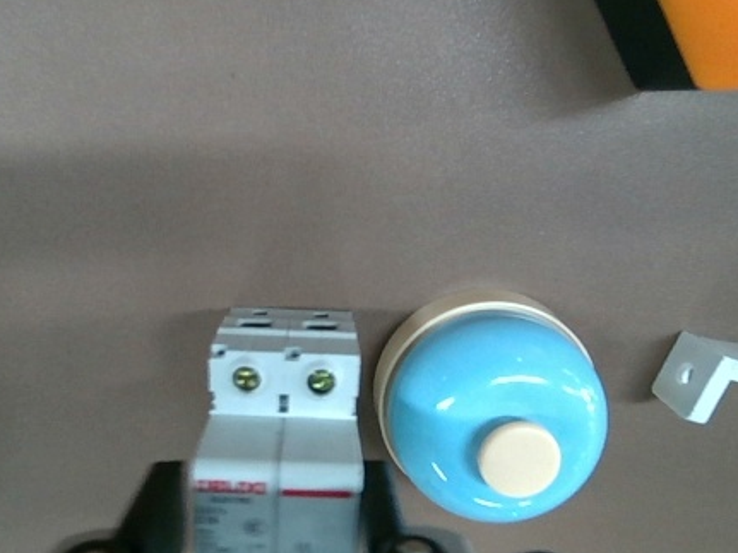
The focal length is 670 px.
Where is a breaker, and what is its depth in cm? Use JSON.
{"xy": [278, 469], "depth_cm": 14.0}
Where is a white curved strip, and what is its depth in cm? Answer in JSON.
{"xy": [701, 367], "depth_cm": 18.3}
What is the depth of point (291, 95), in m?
0.183
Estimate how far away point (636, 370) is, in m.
0.199
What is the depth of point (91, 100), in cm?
18.4
